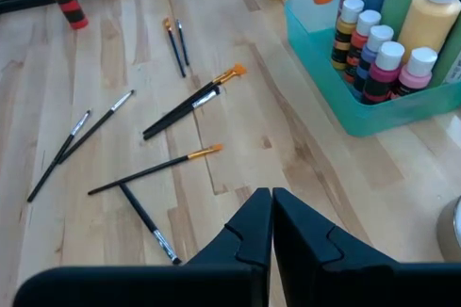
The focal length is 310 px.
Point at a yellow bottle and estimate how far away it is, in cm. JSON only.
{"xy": [435, 8], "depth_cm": 31.6}
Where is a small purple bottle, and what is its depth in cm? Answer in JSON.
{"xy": [380, 32], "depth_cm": 35.9}
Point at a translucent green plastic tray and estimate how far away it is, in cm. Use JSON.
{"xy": [366, 120], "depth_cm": 36.2}
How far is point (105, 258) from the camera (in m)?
0.322
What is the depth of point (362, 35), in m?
0.389
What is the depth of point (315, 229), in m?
0.073
